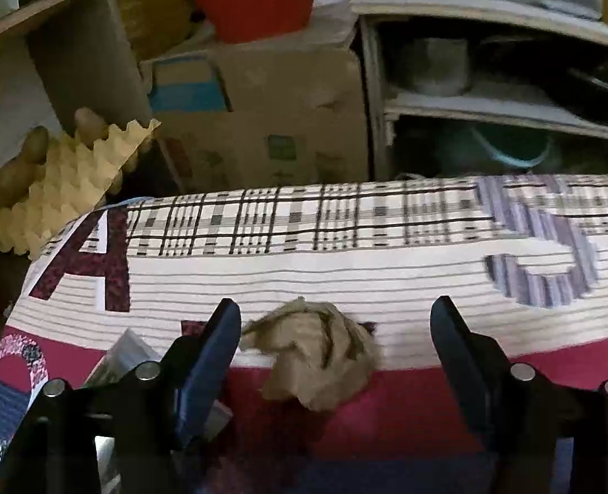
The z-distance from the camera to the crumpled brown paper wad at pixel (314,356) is 12.2 cm.
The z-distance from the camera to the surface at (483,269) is 15.9 cm.
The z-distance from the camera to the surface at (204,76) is 44.6 cm.
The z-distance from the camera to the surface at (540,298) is 14.2 cm.
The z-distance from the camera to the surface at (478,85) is 57.6 cm.
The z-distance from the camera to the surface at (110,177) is 41.4 cm.
